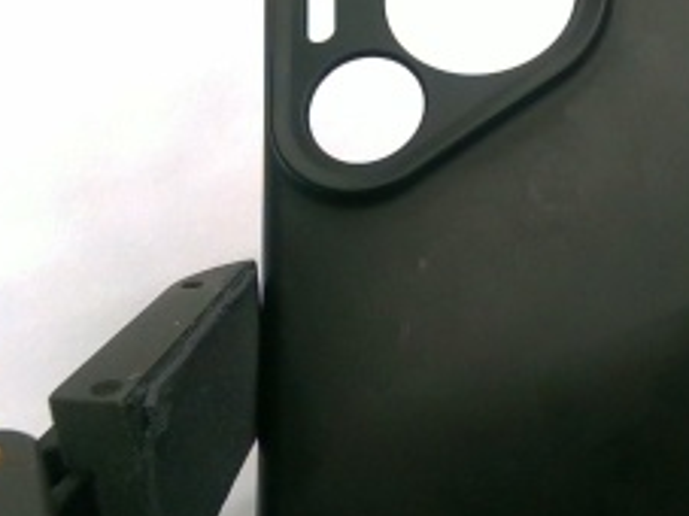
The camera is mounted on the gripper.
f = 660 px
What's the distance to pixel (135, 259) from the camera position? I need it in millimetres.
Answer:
189 mm.
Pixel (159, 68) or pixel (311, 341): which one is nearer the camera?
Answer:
Pixel (311, 341).
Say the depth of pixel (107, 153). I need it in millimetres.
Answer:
202 mm.
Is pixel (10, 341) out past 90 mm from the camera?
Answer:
Yep.
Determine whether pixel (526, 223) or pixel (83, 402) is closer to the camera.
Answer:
Pixel (83, 402).
